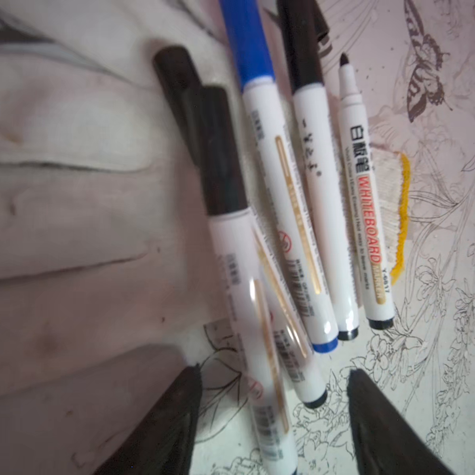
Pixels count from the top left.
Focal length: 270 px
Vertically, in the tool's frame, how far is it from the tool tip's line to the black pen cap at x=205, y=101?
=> 8.5 centimeters up
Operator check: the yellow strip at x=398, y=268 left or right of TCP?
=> Right
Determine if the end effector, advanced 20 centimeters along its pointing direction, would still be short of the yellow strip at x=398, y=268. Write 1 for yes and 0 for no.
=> 0
